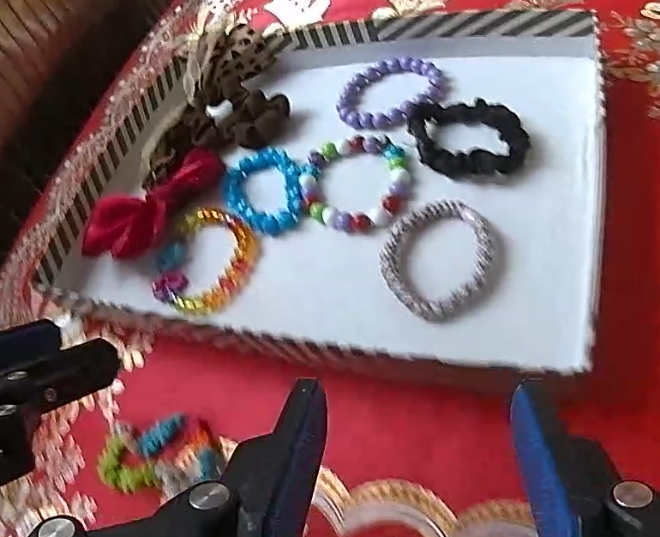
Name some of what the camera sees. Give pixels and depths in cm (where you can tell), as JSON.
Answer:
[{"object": "multicoloured bracelet", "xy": [158, 450]}, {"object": "red bow", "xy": [141, 210], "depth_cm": 31.3}]

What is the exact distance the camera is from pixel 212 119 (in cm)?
35.7

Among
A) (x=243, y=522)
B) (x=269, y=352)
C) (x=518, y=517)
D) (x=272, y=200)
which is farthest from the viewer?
(x=272, y=200)

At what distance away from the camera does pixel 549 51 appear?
0.954ft

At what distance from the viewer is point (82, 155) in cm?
45.8

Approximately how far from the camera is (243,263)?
11.42 inches

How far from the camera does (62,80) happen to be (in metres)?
0.58

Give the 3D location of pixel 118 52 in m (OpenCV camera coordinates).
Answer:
(-0.303, -0.294, 0.654)

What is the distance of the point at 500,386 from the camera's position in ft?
0.62

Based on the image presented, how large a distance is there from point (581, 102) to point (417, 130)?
0.318 ft

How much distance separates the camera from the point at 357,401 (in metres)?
0.23

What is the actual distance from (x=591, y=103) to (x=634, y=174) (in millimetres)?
54

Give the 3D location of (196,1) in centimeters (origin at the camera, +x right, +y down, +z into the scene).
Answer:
(-15.3, -28.4, 50.8)

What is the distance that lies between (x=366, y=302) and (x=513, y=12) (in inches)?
7.75

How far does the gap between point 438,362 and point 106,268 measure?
251 millimetres

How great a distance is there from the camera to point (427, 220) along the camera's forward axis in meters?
0.26

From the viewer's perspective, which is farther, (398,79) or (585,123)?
(398,79)

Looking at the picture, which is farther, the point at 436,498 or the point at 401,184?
the point at 401,184
